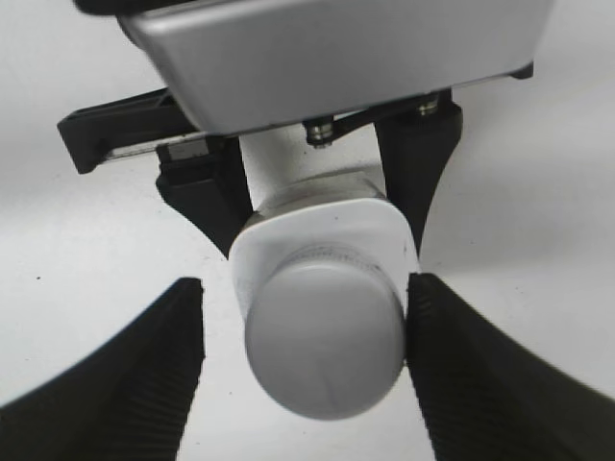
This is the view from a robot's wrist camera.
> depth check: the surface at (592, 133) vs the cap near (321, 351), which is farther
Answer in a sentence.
The more distant is the surface at (592, 133).
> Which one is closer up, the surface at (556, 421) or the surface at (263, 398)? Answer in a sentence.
That would be the surface at (556, 421).
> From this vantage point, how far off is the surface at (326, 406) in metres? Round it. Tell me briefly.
Somewhere near 0.11 m.
